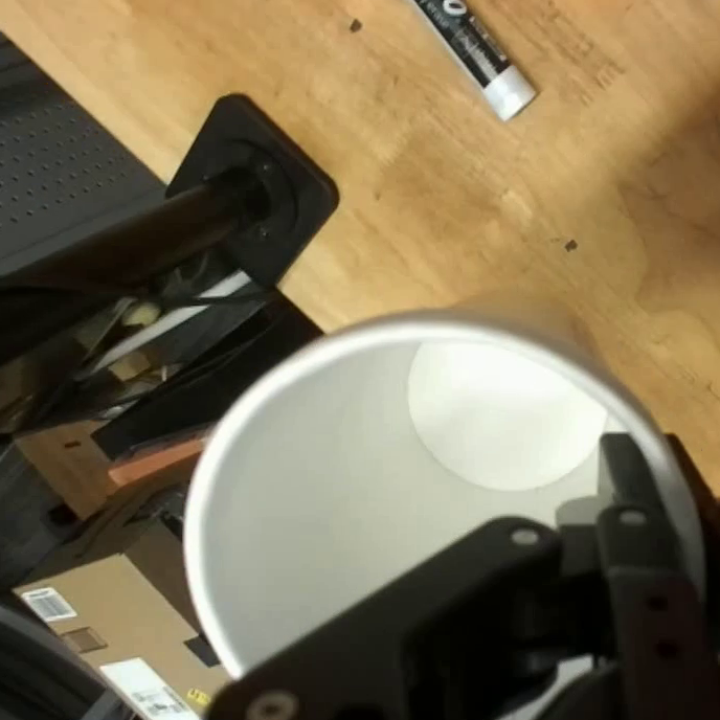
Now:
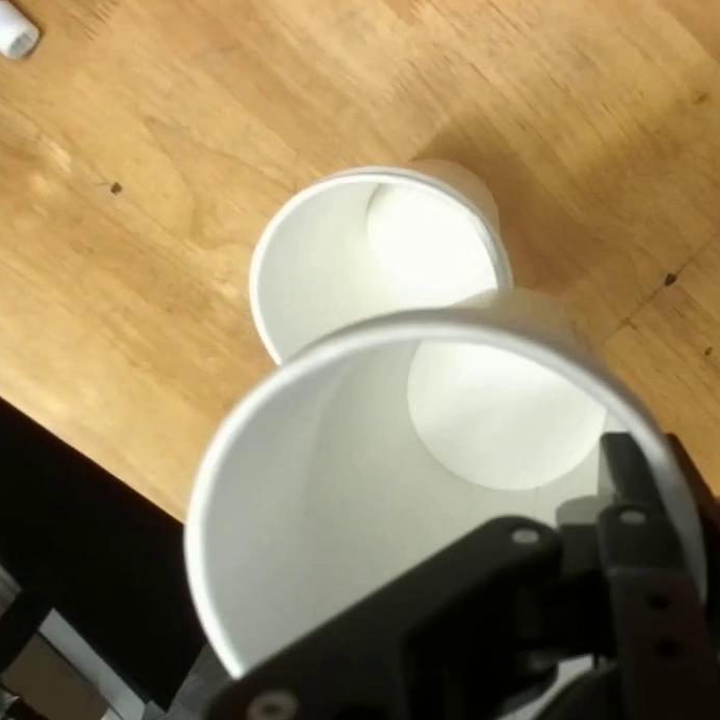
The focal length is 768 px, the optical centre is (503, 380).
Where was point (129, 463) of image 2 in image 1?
hidden
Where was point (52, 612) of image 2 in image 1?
hidden
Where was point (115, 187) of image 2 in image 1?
[570, 245]
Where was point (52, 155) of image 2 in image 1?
[515, 209]
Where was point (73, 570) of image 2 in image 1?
hidden
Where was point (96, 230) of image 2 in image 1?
[539, 281]
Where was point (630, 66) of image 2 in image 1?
out of view
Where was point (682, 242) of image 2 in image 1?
out of view
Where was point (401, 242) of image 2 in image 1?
out of view
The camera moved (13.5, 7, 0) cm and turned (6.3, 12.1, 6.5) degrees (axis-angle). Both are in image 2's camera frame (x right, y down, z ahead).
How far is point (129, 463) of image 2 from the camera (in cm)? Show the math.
Match in image 1: hidden, so can't triangulate
Estimated depth ≈ 44.4 cm
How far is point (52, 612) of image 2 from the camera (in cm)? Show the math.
Match in image 1: hidden, so can't triangulate
Estimated depth ≈ 103.2 cm
